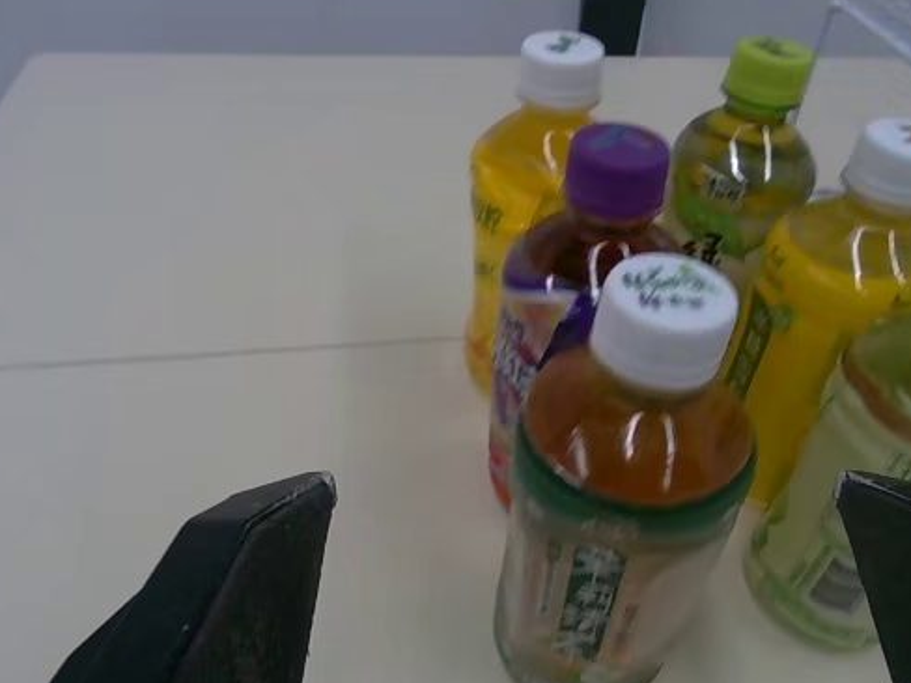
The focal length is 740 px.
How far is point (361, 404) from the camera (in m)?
0.35
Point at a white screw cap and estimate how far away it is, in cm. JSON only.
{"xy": [663, 325], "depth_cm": 15.5}
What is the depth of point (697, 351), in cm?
15.8
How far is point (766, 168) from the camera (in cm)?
28.2
